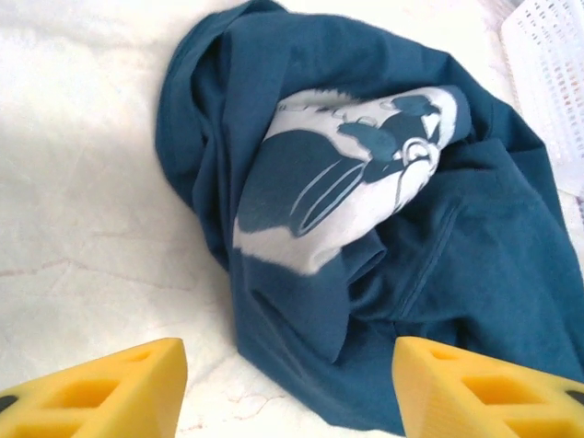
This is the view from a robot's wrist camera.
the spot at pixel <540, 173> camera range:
0.262 m
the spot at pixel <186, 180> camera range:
0.195 m
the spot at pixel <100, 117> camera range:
0.184 m
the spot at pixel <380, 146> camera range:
0.160 m
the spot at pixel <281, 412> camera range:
0.202 m
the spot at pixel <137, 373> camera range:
0.071 m
